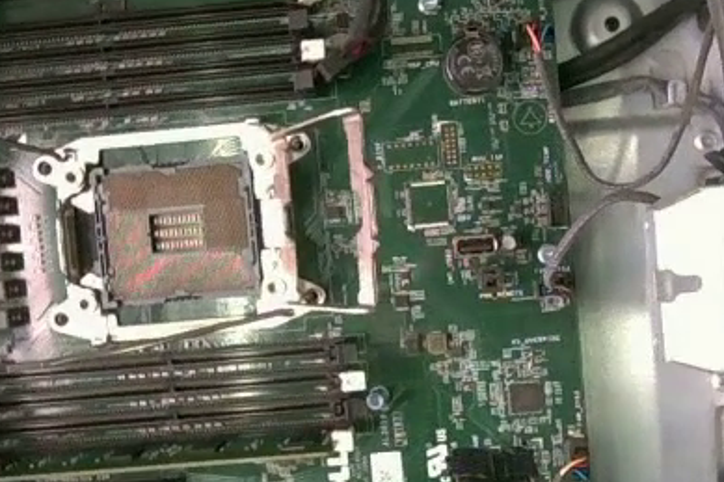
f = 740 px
need width of the empty square socket
(Unit: millimeters) No need to be exact. Leave out the unit. 59
What's the distance from my viewpoint to the empty square socket? (Unit: millimeters) No need to be exact. Leave out the unit. 269
